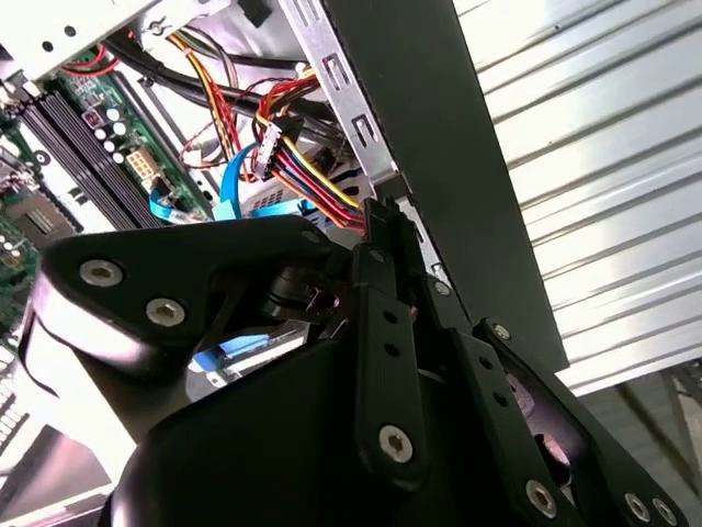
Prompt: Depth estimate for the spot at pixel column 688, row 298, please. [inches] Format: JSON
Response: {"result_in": 16.3}

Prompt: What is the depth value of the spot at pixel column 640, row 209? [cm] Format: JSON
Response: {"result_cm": 36.7}

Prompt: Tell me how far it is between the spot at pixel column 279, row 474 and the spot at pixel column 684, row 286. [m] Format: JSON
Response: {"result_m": 0.476}

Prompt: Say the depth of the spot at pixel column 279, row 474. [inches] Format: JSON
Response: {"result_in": 2.4}

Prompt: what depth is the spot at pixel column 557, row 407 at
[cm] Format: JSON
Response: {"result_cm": 10.1}

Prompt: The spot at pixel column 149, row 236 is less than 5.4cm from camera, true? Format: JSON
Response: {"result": false}

